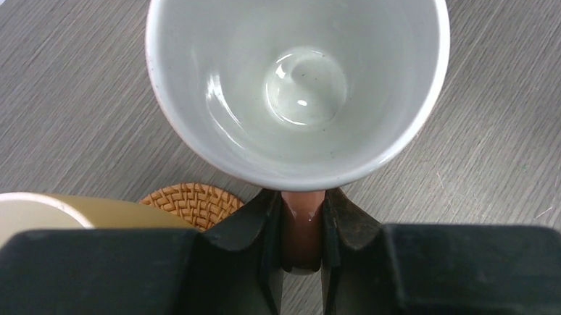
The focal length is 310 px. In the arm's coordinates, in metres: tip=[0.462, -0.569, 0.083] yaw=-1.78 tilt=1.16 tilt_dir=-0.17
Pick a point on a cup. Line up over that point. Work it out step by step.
Cup: pixel (297, 52)
Where the gripper would land: (301, 180)
Error right in the image ≈ -0.001 m
Error up in the image ≈ 0.062 m
Image right, in the arm's axes = (cos(yaw), sin(yaw)) = (cos(-1.78), sin(-1.78)) = (-0.208, -0.978)
Image up, in the arm's axes = (-sin(yaw), cos(yaw)) = (0.978, -0.208)
Move = error right * image right + error up * image up = -0.001 * (-0.208, -0.978) + 0.062 * (0.978, -0.208) = (0.061, -0.012) m
Target = tip + move = (0.462, -0.569) + (0.061, -0.012) = (0.523, -0.581) m
Length of the move = sqrt(0.061^2 + (-0.012)^2) = 0.062 m
Lined up already (within 0.02 m)? 0.062 >= 0.02, so no
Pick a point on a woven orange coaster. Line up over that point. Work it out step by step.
Woven orange coaster: pixel (201, 203)
Where the gripper would land: (301, 180)
Error right in the image ≈ -0.067 m
Error up in the image ≈ -0.005 m
Image right, in the arm's axes = (cos(yaw), sin(yaw)) = (cos(-1.78), sin(-1.78)) = (-0.208, -0.978)
Image up, in the arm's axes = (-sin(yaw), cos(yaw)) = (0.978, -0.208)
Move = error right * image right + error up * image up = -0.067 * (-0.208, -0.978) + (-0.005) * (0.978, -0.208) = (0.009, 0.067) m
Target = tip + move = (0.462, -0.569) + (0.009, 0.067) = (0.471, -0.502) m
Length of the move = sqrt(0.009^2 + 0.067^2) = 0.068 m
Lined up already (within 0.02 m)? 0.068 >= 0.02, so no
